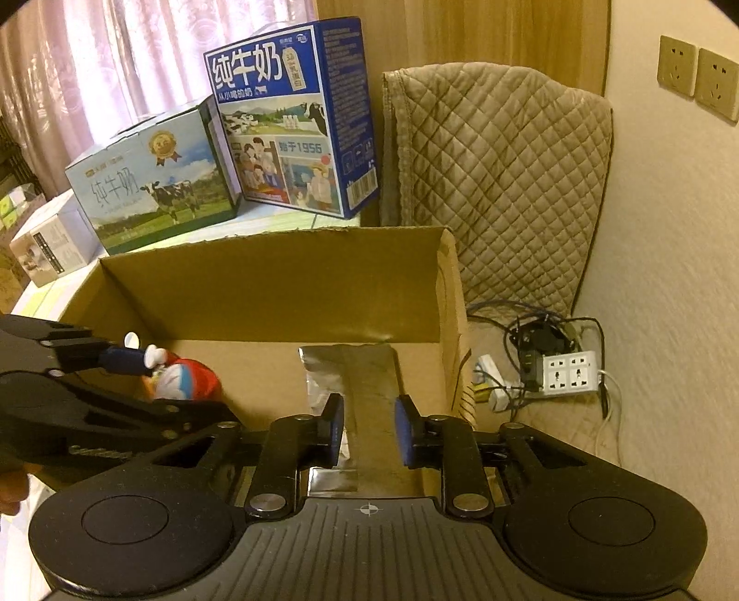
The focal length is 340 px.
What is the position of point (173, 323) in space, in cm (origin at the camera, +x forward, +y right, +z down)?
(33.2, -20.9, 0.7)

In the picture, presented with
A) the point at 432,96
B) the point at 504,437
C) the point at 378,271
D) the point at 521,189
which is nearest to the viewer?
the point at 504,437

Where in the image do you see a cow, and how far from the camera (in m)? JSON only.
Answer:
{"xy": [153, 185], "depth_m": 0.436}

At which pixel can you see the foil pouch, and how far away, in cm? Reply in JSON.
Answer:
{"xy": [365, 370], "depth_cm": 26.6}

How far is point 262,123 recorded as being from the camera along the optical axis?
0.41 m

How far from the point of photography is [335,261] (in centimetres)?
25.3

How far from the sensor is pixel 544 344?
0.64 m

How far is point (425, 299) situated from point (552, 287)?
0.52 meters

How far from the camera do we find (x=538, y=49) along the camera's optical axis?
0.38 m

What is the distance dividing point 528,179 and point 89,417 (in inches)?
24.75

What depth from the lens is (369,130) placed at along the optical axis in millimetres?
431

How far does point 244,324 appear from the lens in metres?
0.32

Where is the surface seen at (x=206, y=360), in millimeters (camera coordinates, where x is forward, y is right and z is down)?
(332, -168, 45)

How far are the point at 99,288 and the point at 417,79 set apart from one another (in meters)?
0.48

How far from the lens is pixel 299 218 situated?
0.49 meters

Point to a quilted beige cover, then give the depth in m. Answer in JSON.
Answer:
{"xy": [499, 176], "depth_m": 0.508}

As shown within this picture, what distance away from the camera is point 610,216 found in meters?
0.51

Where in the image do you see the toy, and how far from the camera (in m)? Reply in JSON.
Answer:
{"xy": [190, 382], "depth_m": 0.179}

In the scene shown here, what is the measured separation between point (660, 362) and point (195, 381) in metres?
0.63

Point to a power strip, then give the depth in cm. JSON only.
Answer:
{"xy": [568, 372], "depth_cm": 53.4}

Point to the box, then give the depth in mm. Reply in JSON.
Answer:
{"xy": [277, 287], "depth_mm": 277}

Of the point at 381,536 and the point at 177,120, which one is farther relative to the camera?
the point at 177,120
